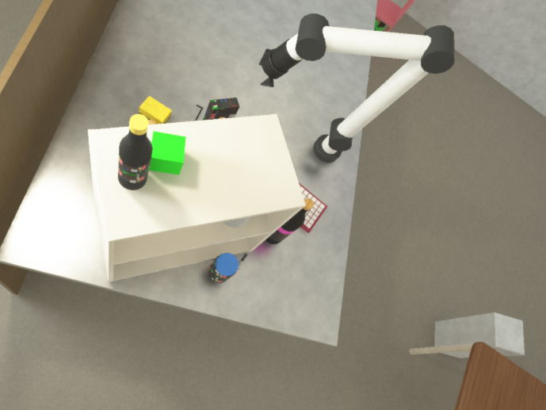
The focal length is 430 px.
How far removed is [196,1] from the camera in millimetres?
1710

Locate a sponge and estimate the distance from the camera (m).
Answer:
(154, 111), 1.441 m

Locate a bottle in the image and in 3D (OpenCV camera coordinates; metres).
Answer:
(135, 155), at (-0.247, -0.090, 0.775)

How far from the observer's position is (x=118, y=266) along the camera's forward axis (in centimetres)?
126.1

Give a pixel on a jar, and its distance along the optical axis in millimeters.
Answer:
(223, 267), 1260 millimeters

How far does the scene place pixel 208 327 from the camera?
1907 mm

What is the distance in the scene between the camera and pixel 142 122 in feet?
2.356

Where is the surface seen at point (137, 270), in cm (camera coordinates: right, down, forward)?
(-39.9, 19.1, 127.6)

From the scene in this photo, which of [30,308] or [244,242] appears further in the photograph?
[30,308]

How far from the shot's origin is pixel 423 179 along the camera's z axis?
262.1 centimetres

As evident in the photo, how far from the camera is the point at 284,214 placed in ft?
3.705

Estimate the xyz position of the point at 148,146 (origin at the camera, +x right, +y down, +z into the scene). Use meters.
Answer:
(-0.225, -0.106, 0.783)

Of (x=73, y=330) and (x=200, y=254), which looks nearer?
(x=200, y=254)

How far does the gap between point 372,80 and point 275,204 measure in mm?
2024

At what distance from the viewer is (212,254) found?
136.8 centimetres

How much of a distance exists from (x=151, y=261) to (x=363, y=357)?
1.265 meters

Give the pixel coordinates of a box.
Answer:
(167, 152)

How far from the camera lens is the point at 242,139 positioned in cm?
104.4

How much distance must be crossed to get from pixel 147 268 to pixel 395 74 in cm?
91.9

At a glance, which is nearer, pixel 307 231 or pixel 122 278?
pixel 122 278

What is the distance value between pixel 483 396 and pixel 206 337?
1.138 metres
